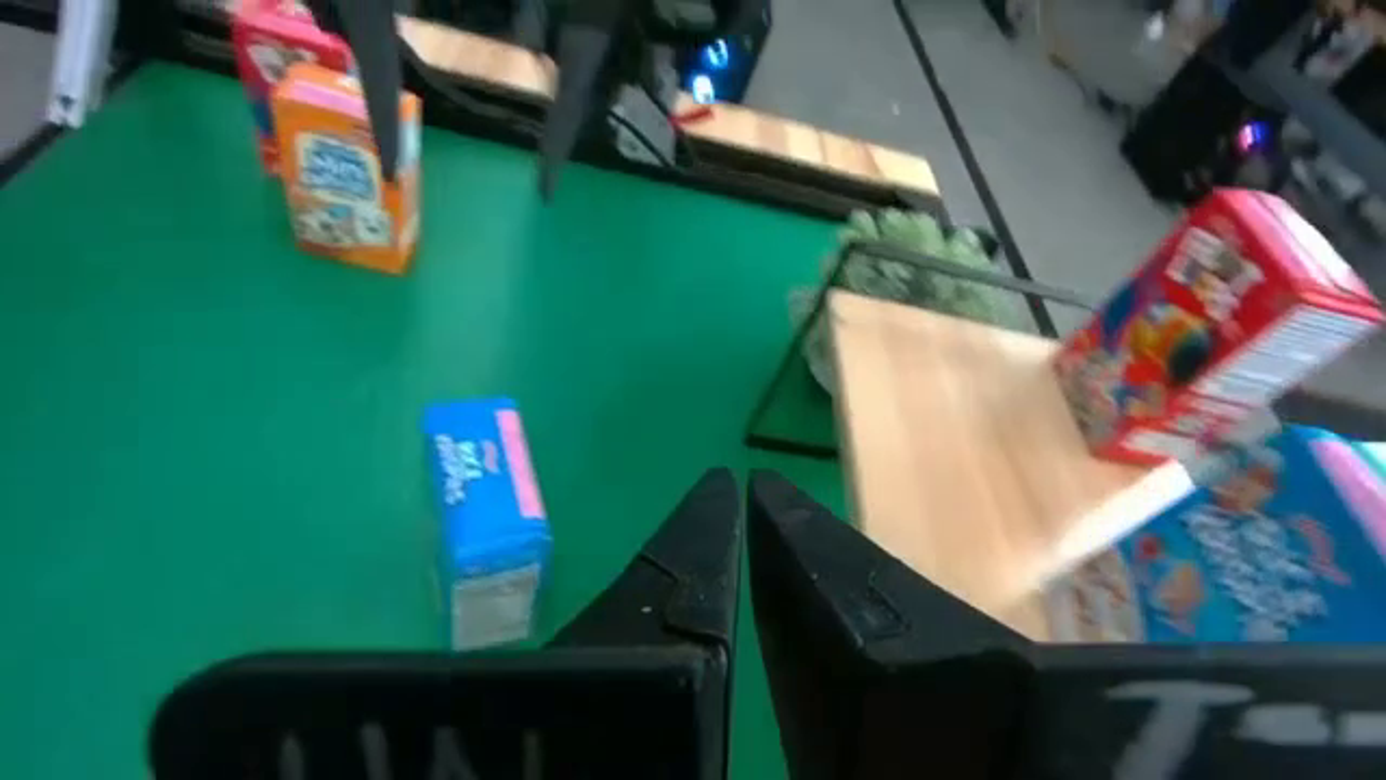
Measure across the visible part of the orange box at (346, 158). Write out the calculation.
Physical size ~ 12.6 cm
Endpoints: (346, 76), (346, 261)
Size in the image = 261 - 76 = 185 px
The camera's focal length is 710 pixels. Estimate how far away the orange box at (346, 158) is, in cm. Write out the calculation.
Distance from the camera = focal length * physical size / size in the image = 710 * 12.6 / 185 = 48.4 cm
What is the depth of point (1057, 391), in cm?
38.9
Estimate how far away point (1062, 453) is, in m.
0.357
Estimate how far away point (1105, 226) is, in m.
2.756
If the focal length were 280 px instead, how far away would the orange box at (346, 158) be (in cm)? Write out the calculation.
Distance from the camera = focal length * physical size / size in the image = 280 * 12.6 / 185 = 19.1 cm
